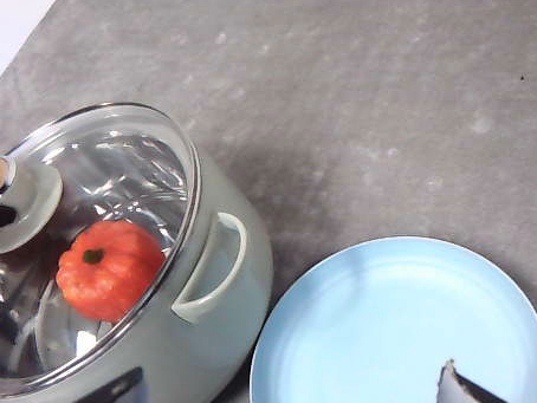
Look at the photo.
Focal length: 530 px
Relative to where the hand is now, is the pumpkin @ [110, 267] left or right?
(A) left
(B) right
A
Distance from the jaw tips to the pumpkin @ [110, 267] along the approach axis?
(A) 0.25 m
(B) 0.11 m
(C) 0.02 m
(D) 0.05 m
A
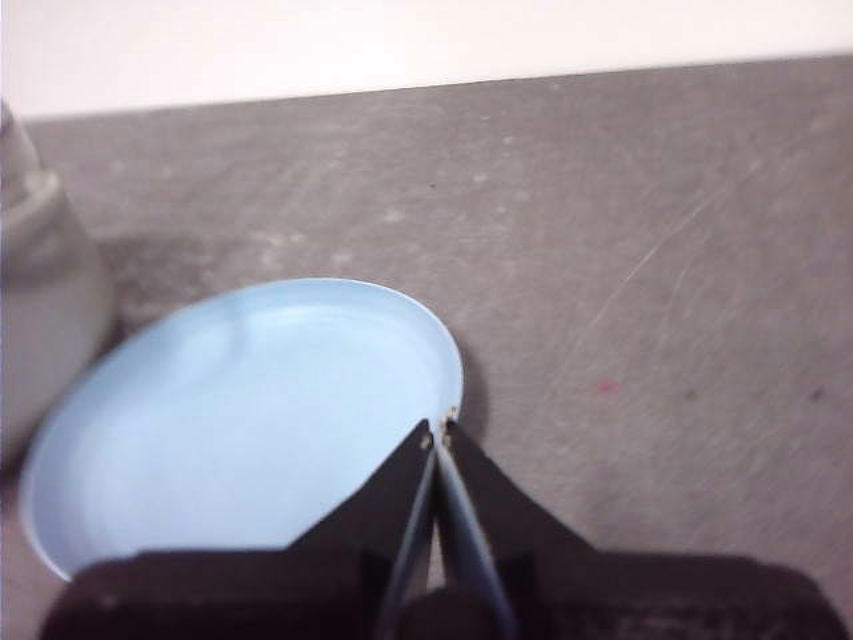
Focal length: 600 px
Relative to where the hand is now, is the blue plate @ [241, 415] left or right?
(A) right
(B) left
B
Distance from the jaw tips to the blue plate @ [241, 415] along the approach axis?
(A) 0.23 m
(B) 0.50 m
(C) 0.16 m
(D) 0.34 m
C
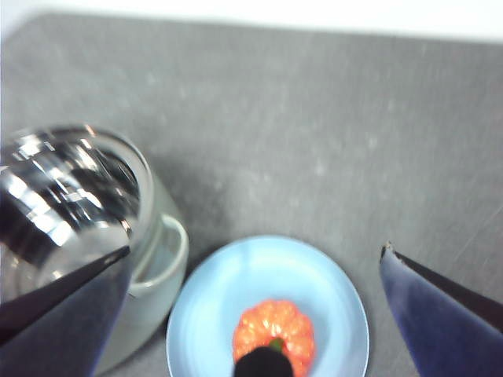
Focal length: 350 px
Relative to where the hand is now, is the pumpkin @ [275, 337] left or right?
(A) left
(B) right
B
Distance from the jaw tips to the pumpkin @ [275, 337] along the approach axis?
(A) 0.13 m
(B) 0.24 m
A
